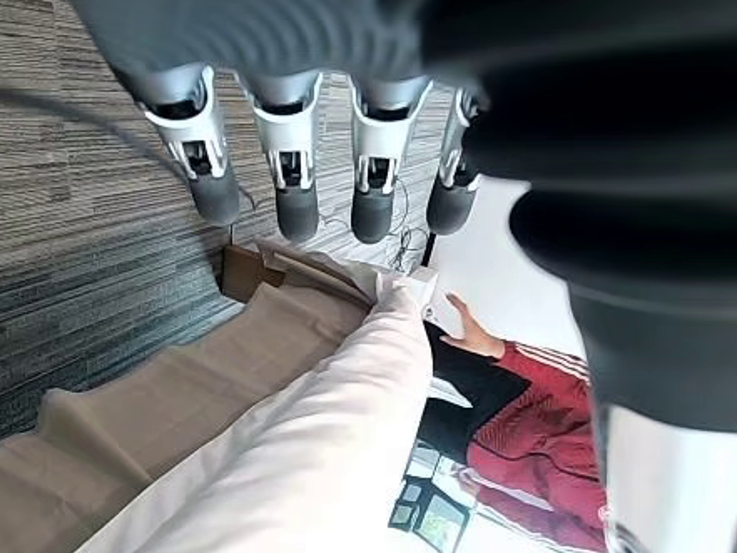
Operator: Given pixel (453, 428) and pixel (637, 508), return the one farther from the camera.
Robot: Pixel (453, 428) is deeper.
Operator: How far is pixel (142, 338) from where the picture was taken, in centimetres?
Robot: Its depth is about 97.9 cm.
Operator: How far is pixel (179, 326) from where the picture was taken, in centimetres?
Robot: Around 106.1 cm.
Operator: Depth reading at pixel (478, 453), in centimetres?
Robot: Somewhere near 120.4 cm.
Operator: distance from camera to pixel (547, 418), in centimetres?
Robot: I'd estimate 113.2 cm.
